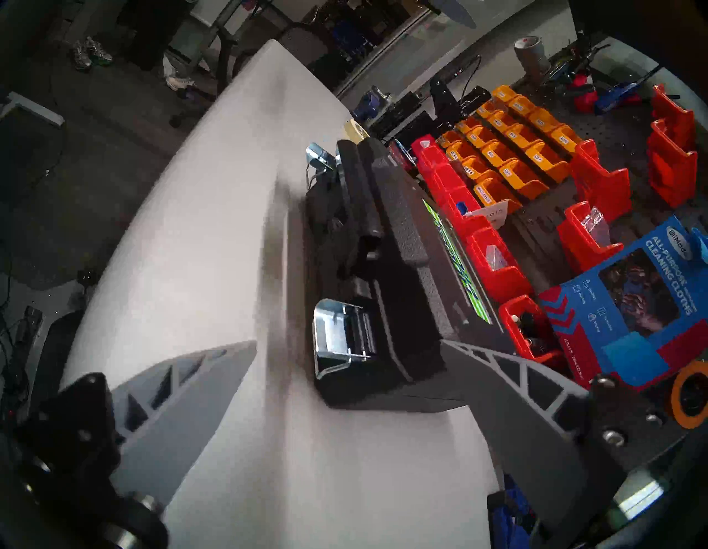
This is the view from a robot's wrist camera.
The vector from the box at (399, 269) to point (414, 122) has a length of 36 inches.
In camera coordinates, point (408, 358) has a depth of 6 inches.
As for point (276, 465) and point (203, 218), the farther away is point (203, 218).
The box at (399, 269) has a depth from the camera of 7 inches.
